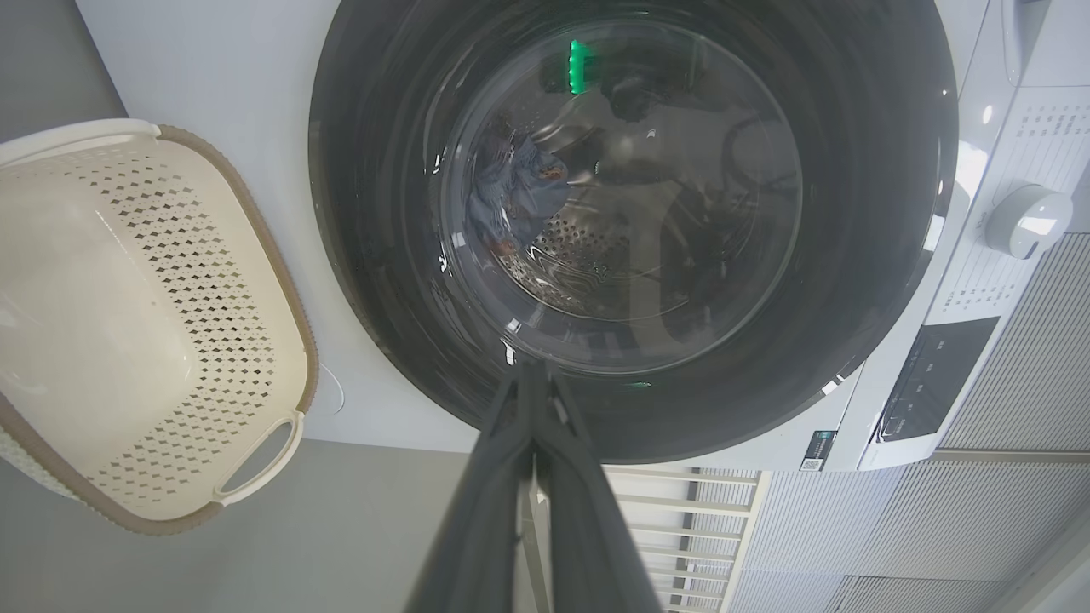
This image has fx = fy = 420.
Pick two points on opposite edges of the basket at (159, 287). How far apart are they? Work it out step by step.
Real span ≈ 29.6 cm
Edges: (159, 128), (159, 535)
Span in the image = 535 - 128 = 407 px
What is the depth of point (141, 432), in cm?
38.1
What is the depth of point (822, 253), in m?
0.301
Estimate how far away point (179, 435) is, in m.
0.384
